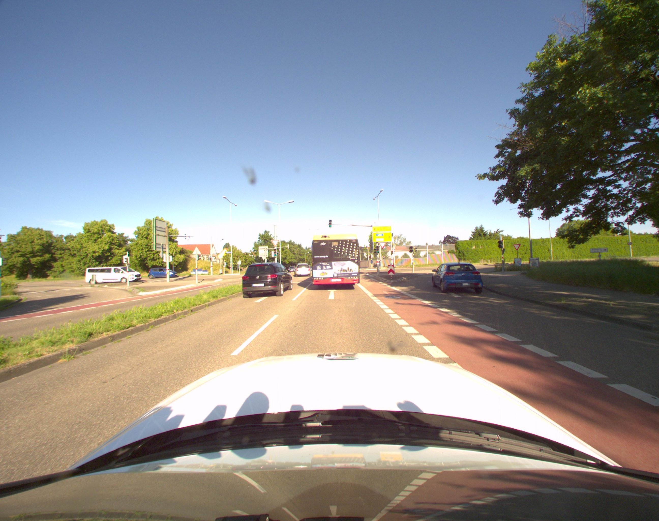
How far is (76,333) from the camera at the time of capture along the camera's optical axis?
5322 mm

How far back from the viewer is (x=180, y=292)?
16441mm

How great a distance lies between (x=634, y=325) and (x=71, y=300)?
81.9 ft

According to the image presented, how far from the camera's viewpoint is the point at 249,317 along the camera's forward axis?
724 cm

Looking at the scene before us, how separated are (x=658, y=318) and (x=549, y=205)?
9.09m

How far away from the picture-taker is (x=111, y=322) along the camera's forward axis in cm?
625

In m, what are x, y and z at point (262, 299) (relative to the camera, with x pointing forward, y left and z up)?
(10.90, 3.17, -1.76)

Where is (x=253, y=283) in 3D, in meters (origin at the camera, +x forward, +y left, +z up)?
(10.96, 3.60, -1.06)

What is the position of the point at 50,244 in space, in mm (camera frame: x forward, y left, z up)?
(53203, 61085, 3143)

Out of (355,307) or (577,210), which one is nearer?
(355,307)

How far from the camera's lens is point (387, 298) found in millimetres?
10156

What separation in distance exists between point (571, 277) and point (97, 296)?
28283mm

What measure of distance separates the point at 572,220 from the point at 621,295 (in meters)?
4.24

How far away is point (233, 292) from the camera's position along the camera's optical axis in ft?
40.7

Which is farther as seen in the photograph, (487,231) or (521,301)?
(487,231)

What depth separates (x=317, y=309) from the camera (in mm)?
7953

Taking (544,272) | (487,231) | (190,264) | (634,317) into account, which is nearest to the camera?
(634,317)

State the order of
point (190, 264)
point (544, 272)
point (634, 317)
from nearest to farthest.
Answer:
point (634, 317)
point (544, 272)
point (190, 264)

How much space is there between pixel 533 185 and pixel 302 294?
10068 millimetres

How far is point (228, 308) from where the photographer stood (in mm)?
8942

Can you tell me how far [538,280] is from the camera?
14313 millimetres

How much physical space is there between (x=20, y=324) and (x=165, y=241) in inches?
861

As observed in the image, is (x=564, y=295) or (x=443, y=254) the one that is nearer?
(x=564, y=295)
